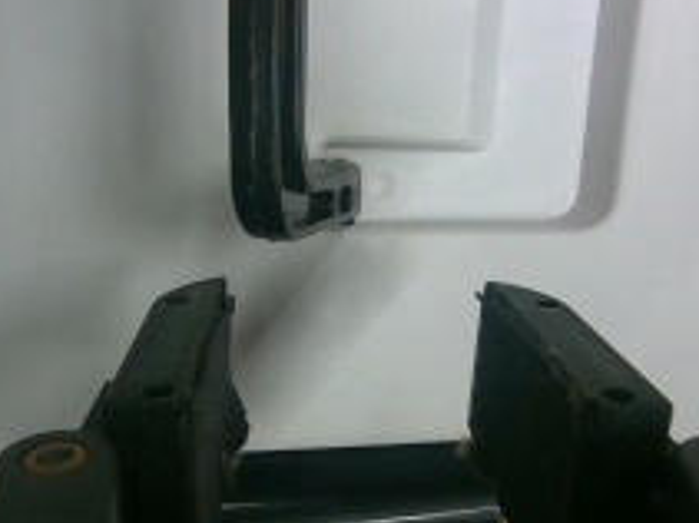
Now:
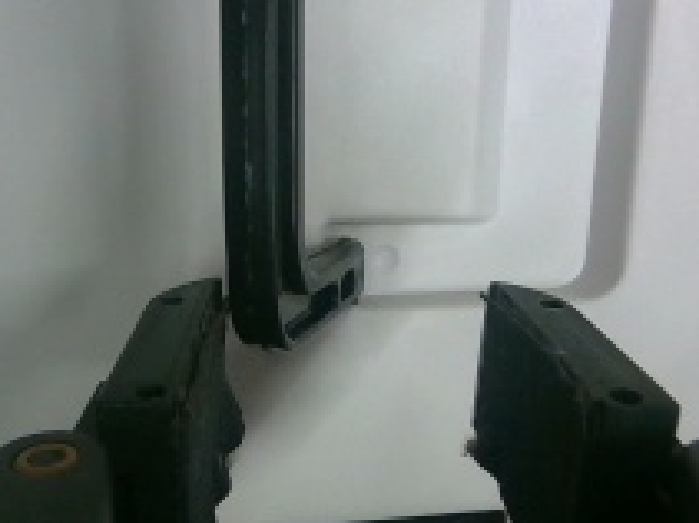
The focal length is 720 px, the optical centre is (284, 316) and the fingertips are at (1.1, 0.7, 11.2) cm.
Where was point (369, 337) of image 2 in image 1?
[366, 260]
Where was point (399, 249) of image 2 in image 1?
[395, 176]
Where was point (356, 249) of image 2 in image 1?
[353, 169]
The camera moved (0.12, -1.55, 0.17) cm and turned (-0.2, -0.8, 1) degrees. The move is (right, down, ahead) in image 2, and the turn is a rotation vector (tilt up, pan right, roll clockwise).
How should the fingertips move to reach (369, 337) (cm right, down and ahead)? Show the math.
Same point in image 1: (366, 260)
Lens distortion: small
Corrected for the turn = (366, 260) rotated by (0.2, 0.8, -1) degrees = (375, 256)
Parallax in y = 256 - 337 = -81 px
Pixels from centre = 256 - 316 = -60 px
Depth = (focal length * move down - pixels from centre * move ahead) / parallax = (720 * (-1.55) - (-60) * 0.17) / (-81) = (-1116 - (-10.2)) / (-81) = -1105.8 / (-81) = 13.7 cm
Right of the camera = (x - centre x) * depth / focal length = (369 - 284) * 13.7 / 720 = 1.6 cm
Down from the camera = (y - centre y) * depth / focal length = (337 - 316) * 13.7 / 720 = 0.4 cm
From the fingertips = (right, down, depth) - fingertips = (1.6, 0.4, 13.7) - (1.1, 0.7, 11.2) = (0.5, -0.3, 2.5) cm
Between the fingers? no
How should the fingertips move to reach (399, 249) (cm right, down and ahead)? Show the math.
Same point in image 1: (395, 176)
Lens distortion: small
Corrected for the turn = (395, 176) rotated by (0.2, 0.8, -1) degrees = (403, 171)
Parallax in y = 171 - 249 = -78 px
Pixels from centre = 171 - 316 = -145 px
Depth = (focal length * move down - pixels from centre * move ahead) / parallax = (720 * (-1.55) - (-145) * 0.17) / (-78) = (-1116 - (-24.65)) / (-78) = -1091.35 / (-78) = 14.0 cm
Right of the camera = (x - centre x) * depth / focal length = (399 - 284) * 14.0 / 720 = 2.2 cm
Down from the camera = (y - centre y) * depth / focal length = (249 - 316) * 14.0 / 720 = -1.3 cm
From the fingertips = (right, down, depth) - fingertips = (2.2, -1.3, 14.0) - (1.1, 0.7, 11.2) = (1.1, -2.0, 2.8) cm
Between the fingers? no
